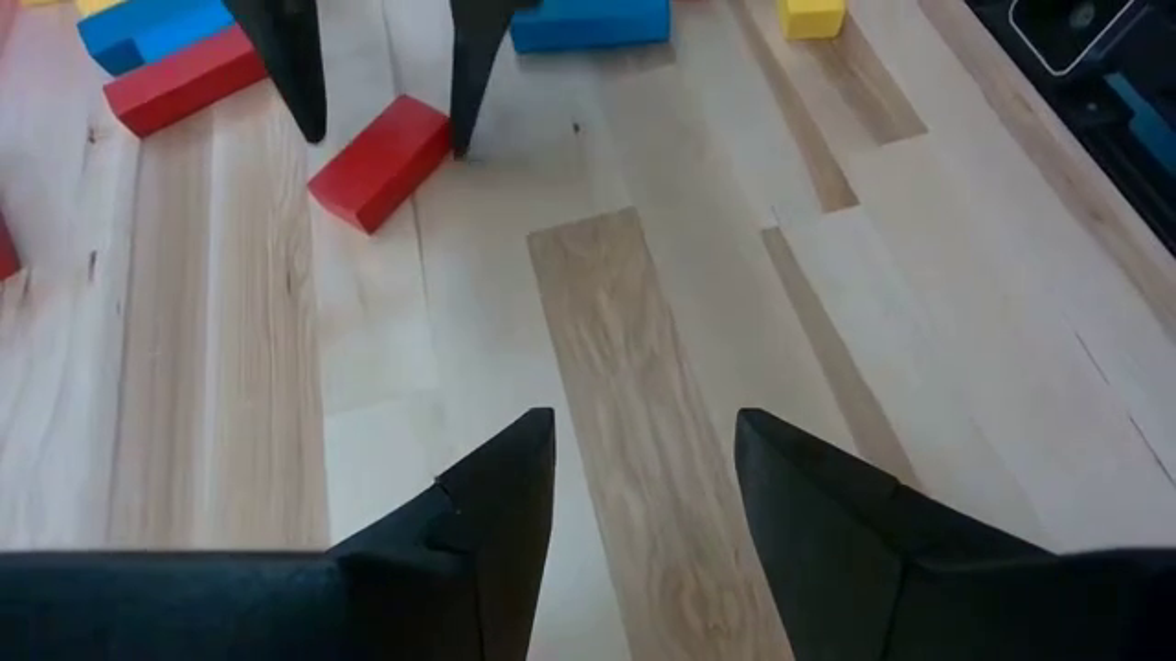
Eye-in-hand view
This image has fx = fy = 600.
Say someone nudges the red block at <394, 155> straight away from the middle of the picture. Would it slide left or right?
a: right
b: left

b

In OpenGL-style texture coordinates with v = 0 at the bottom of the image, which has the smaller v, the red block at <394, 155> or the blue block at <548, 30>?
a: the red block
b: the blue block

a

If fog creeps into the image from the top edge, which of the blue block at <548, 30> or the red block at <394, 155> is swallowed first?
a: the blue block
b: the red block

a

